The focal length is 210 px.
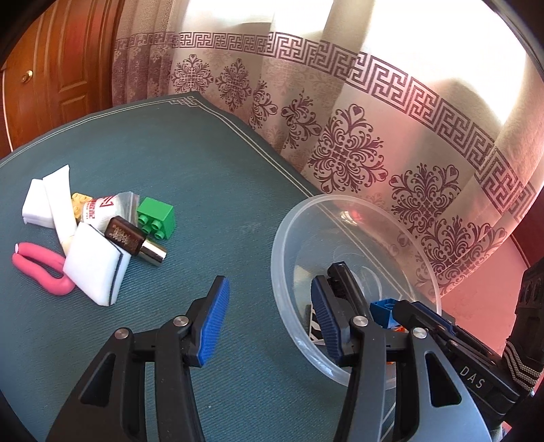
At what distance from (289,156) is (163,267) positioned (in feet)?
0.884

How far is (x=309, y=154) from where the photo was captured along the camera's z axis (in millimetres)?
319

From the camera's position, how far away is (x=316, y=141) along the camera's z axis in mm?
302

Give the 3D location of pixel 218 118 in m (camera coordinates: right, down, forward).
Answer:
(-0.105, -0.227, 0.383)

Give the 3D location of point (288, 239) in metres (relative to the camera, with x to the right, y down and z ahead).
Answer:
(0.018, 0.011, 0.191)

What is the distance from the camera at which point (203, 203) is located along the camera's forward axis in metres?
0.227

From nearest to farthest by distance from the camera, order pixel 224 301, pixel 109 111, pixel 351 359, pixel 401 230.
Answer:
pixel 351 359 → pixel 224 301 → pixel 401 230 → pixel 109 111

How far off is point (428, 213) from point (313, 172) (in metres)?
0.185

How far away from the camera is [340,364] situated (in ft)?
0.209

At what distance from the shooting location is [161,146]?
0.279 metres

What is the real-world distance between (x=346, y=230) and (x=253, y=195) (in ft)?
0.430

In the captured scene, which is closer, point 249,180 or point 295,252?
point 295,252

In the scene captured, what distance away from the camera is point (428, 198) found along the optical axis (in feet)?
0.743

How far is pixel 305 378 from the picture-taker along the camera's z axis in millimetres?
139

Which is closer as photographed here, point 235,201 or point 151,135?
point 235,201

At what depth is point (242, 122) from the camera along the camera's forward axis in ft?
1.278

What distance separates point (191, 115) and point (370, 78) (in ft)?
1.165
